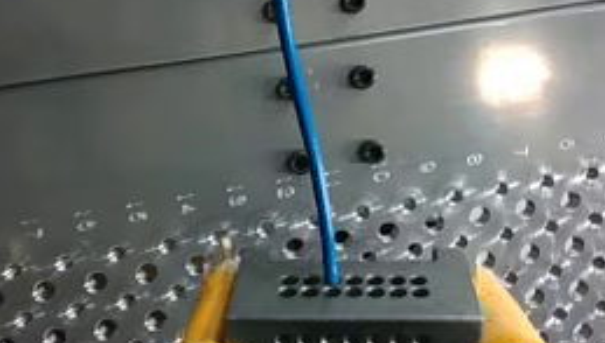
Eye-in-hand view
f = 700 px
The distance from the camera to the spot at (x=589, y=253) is 300 mm.
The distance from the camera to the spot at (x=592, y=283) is 301 mm.
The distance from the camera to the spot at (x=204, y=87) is 280 mm.
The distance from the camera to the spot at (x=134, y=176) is 283 mm.
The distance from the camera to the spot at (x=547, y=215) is 296 mm.
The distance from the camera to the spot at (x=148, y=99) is 279 mm.
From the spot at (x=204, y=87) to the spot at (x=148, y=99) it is 22 mm.
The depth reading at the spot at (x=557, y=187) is 295 mm.
